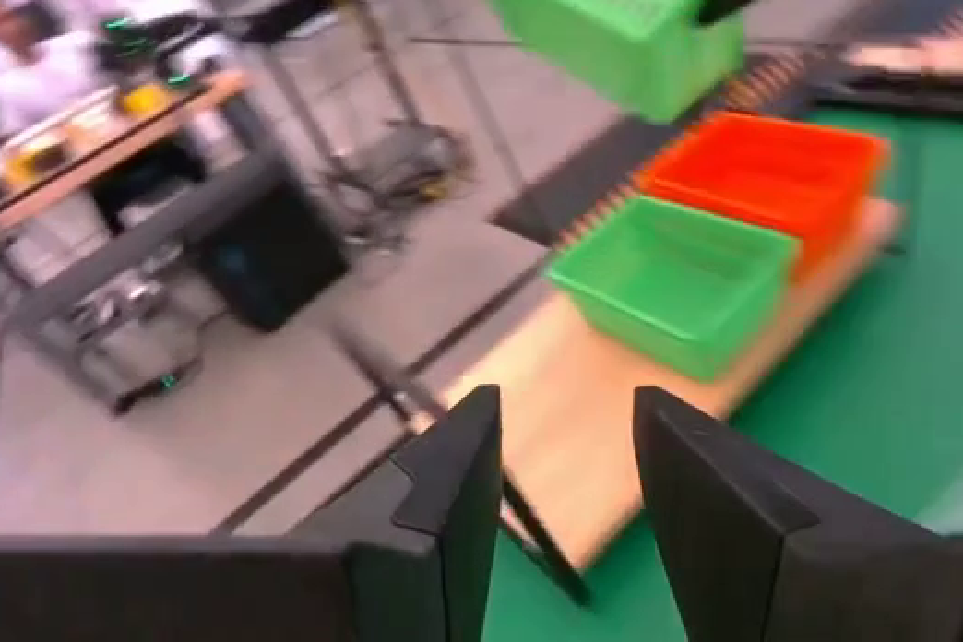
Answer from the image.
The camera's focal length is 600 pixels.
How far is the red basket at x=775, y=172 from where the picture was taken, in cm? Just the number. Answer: 53.1
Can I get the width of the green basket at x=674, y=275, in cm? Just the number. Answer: 15.3
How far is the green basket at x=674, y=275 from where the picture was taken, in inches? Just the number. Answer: 20.3
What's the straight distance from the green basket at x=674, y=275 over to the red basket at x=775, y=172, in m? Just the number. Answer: 0.135
